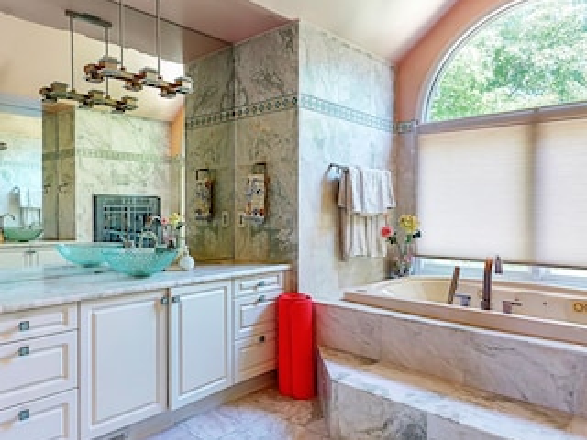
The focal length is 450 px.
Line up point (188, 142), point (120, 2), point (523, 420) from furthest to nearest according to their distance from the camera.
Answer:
point (188, 142), point (120, 2), point (523, 420)

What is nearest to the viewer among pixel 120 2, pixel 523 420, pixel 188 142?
pixel 523 420

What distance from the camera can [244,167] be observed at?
3287mm

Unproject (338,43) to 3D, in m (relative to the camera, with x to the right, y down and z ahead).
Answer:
(0.31, -1.31, 3.29)

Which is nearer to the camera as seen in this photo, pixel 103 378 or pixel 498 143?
pixel 103 378

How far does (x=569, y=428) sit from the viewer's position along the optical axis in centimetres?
192

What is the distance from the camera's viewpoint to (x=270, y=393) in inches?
114

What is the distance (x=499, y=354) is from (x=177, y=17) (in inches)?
107

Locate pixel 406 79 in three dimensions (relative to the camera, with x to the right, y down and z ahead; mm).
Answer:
(940, -1201, 3860)

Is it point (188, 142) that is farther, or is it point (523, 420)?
point (188, 142)

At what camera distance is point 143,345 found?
2244mm

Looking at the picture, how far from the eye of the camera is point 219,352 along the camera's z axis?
8.59ft

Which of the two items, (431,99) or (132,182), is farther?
(431,99)

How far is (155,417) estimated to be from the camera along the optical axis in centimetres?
233

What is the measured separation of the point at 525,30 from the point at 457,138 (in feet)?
2.91

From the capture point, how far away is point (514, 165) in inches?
133

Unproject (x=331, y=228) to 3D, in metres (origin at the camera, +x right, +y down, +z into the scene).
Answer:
(0.26, 0.05, 3.31)

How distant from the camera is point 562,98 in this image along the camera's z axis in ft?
10.6

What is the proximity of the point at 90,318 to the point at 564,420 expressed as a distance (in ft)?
6.87

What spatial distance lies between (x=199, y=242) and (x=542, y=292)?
2.40 metres

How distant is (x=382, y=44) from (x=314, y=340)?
91.5 inches

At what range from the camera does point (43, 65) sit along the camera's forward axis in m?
2.47

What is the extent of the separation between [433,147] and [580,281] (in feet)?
4.58
